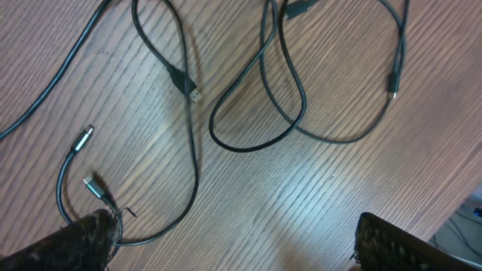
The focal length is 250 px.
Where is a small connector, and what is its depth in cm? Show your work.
Pixel: (83, 138)
Edge pixels: (73, 151), (92, 126)
Apparent span = √((92 − 73)² + (151 − 126)²) = 31 px
Real span ≈ 3.4 cm
Depth = focal length × real span / apparent span = 250 × 3.4 / 31 = 27.4 cm
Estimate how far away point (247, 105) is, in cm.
29.0
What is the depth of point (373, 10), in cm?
28.8
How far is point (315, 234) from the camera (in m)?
0.34
